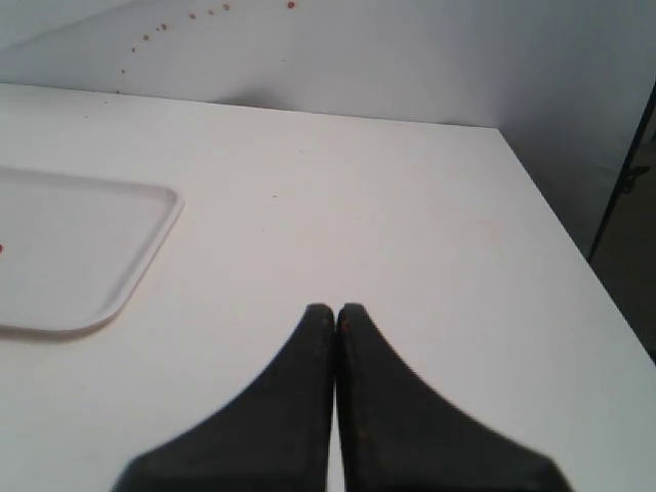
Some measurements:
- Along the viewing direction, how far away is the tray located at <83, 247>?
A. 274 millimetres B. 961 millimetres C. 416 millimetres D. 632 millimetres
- C. 416 millimetres
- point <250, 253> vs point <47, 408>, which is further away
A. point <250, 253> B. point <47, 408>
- A. point <250, 253>
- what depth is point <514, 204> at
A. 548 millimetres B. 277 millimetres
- A. 548 millimetres
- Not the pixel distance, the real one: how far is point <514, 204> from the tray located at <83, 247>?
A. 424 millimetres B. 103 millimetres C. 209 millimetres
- A. 424 millimetres
